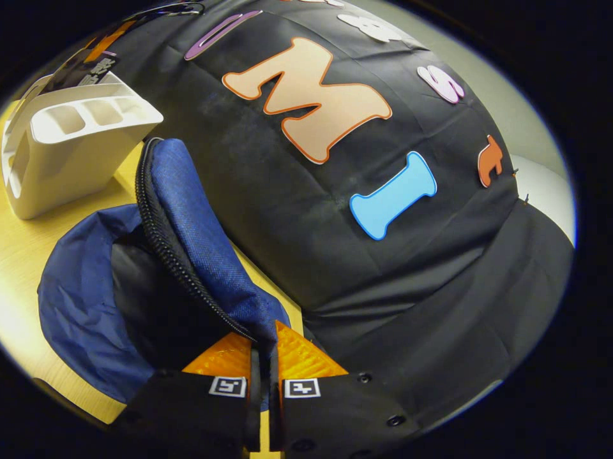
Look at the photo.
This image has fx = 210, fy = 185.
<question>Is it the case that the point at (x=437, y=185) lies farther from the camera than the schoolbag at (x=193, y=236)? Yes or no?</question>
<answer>Yes</answer>
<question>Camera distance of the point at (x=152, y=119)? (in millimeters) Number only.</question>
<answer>208</answer>
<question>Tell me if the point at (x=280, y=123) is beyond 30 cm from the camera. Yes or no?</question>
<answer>Yes</answer>
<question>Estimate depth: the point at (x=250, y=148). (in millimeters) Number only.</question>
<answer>474</answer>
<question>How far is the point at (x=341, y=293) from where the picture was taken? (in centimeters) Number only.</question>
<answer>65.7</answer>
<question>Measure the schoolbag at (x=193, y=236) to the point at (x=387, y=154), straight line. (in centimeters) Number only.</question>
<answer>55.3</answer>
